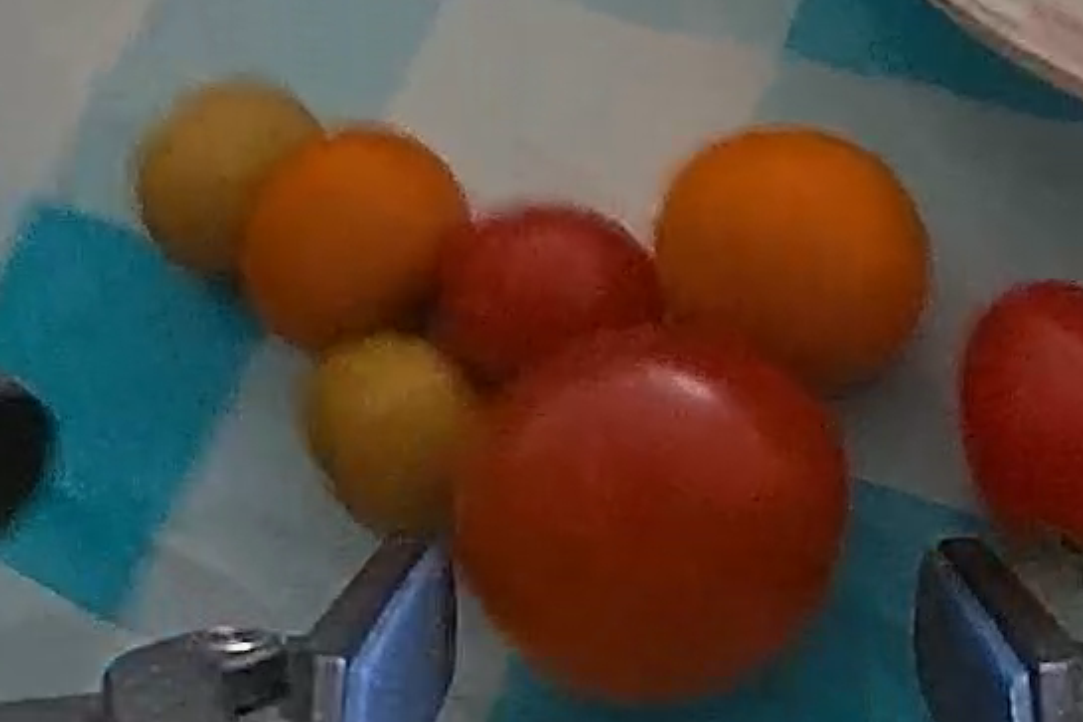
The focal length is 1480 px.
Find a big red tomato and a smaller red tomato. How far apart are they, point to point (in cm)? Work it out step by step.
Big red tomato: pixel (654, 510), depth: about 14.8 cm
Smaller red tomato: pixel (1072, 410), depth: about 15.9 cm
Offset across the image: about 4.7 cm
Depth offset = 15.9 - 14.8 = 1.1 cm
Straight-line distance = sqrt(offset across the image^2 + depth offset^2) = sqrt(4.7^2 + 1.1^2) = 4.8 cm
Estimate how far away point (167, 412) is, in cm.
20.9
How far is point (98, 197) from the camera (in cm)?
23.1
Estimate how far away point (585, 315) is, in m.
0.177
